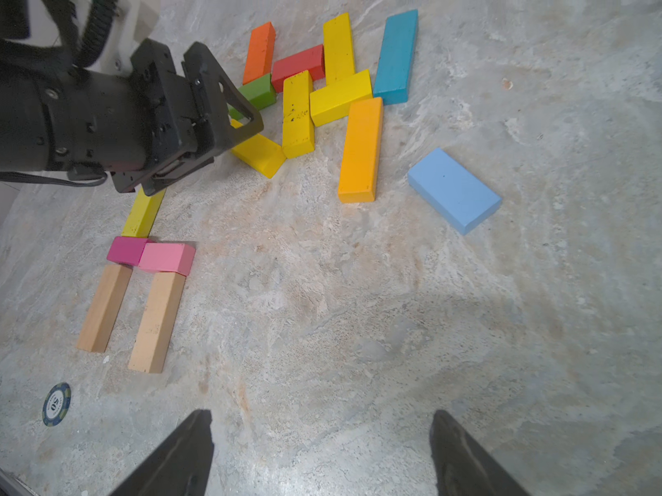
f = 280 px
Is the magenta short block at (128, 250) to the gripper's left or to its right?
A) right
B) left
B
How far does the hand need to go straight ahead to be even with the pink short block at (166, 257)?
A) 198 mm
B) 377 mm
A
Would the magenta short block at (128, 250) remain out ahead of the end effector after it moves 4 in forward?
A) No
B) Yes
B
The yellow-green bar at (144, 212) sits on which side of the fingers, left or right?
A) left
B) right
A
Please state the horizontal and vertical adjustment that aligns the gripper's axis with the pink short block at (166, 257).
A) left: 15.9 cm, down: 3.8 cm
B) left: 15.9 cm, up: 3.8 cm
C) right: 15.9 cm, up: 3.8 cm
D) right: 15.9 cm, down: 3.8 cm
A
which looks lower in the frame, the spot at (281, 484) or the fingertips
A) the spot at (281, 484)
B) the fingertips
A
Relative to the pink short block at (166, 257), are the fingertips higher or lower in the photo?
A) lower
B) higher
A
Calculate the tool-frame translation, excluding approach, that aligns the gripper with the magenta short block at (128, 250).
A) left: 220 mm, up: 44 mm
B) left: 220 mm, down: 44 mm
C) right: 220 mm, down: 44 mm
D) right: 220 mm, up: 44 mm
B
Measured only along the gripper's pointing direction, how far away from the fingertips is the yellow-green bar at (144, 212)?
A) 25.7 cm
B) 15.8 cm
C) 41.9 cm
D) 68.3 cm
A
